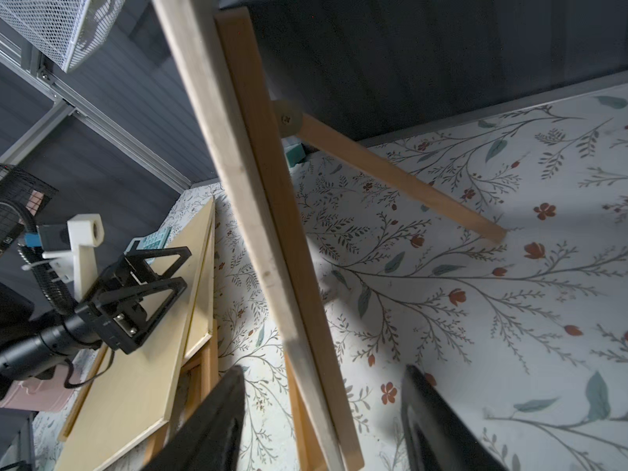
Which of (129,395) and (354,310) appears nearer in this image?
(354,310)

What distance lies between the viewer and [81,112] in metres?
0.777

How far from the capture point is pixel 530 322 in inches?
7.91

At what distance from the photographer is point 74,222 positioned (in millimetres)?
291

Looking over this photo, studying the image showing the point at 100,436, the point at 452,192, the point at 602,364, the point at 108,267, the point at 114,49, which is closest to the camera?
the point at 602,364

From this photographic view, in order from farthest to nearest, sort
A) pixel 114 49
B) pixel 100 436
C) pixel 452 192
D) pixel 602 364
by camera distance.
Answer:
1. pixel 114 49
2. pixel 100 436
3. pixel 452 192
4. pixel 602 364

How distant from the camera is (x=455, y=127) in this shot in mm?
346

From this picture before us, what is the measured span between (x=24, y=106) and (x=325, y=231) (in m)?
0.891

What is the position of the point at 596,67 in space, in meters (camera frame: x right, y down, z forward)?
(0.295, -0.163, 0.259)

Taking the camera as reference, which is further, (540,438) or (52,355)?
(52,355)

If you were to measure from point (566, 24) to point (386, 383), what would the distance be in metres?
0.369

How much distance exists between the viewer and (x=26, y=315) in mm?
304

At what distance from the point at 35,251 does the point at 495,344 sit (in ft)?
1.506

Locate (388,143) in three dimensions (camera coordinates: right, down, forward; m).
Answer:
(0.121, -0.139, 0.419)

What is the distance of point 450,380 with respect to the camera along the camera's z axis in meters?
0.216

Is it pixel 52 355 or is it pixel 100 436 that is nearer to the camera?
pixel 52 355

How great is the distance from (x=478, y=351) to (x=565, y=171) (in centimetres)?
17.8

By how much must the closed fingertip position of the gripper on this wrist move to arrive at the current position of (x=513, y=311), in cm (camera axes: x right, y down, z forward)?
(16.0, 0.9, 11.5)

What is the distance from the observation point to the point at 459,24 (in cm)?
28.1

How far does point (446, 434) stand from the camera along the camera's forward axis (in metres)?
0.063

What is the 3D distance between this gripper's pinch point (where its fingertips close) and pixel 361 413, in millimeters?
188

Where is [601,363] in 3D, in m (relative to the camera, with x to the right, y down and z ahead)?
(0.192, 0.080, 0.168)

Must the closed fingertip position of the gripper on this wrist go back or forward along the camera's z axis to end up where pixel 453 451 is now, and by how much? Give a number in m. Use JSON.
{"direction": "back", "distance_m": 0.037}

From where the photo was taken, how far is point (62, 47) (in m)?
0.394

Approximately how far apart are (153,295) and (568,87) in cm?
52.3

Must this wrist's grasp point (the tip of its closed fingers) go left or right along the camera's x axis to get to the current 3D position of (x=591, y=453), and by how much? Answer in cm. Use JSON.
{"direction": "right", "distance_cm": 16.4}

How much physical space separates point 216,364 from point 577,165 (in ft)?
1.519
